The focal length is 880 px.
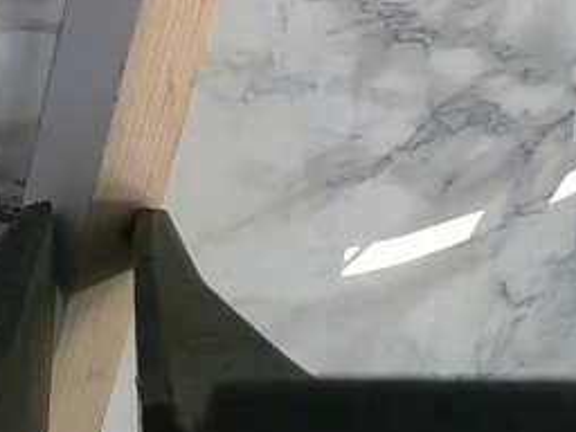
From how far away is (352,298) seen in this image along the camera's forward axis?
240 mm

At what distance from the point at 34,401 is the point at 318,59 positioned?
0.108m

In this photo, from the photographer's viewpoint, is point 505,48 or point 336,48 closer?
point 336,48

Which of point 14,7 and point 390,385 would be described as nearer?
point 390,385

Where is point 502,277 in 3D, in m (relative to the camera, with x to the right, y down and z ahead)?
(0.065, 0.018, 0.292)

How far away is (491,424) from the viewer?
3.5 centimetres

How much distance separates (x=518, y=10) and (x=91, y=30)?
134mm

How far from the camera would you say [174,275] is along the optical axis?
11.1 centimetres

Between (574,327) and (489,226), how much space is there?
0.311ft

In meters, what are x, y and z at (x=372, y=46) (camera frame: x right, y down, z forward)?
(0.018, -0.038, 0.201)

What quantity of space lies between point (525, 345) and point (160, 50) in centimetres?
22.7

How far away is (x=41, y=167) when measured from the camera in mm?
148

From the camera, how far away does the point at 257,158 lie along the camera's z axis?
0.191 m

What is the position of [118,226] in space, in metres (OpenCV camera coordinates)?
(-0.028, 0.002, 0.144)

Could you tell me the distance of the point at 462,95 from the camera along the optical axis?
9.16 inches

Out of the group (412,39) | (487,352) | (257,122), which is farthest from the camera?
(487,352)

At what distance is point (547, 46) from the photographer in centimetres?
25.0

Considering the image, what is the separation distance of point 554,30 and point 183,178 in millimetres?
123

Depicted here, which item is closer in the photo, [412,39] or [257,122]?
[257,122]

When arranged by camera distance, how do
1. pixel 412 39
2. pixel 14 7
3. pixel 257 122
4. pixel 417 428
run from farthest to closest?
pixel 412 39 → pixel 257 122 → pixel 14 7 → pixel 417 428

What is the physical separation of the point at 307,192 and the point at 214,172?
30mm

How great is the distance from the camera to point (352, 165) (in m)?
0.215

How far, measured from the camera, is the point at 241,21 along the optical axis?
170 mm
